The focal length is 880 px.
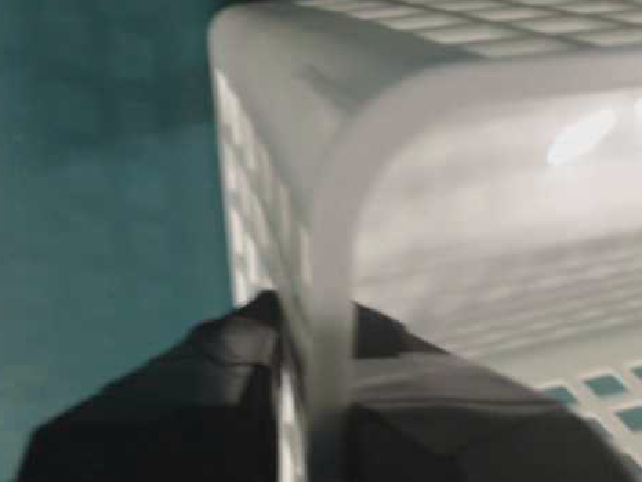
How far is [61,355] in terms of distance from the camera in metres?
0.22

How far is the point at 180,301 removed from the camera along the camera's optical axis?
8.92 inches

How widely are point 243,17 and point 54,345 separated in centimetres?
9.6

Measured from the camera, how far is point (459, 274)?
244mm

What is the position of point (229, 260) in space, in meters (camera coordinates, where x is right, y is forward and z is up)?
(-0.023, 0.222, -0.005)

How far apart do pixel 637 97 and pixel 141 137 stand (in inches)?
5.19

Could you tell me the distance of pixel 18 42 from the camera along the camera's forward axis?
190 millimetres

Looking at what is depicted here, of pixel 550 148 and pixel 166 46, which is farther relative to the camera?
pixel 550 148

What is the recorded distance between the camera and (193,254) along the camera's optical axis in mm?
223

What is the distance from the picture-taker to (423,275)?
24.1 cm

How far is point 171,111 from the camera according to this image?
206 millimetres

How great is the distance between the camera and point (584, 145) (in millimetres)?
239

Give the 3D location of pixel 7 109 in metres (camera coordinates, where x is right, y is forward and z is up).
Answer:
(-0.069, 0.195, 0.029)

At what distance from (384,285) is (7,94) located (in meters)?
0.11

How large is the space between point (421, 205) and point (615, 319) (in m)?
0.08

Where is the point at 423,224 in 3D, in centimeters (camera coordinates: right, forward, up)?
(2.7, 23.4, 0.4)

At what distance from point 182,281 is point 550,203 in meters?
0.10

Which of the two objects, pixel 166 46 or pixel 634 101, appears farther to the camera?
pixel 634 101

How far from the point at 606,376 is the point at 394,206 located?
0.274ft

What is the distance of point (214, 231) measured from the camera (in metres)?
0.22

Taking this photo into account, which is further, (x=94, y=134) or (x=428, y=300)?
(x=428, y=300)
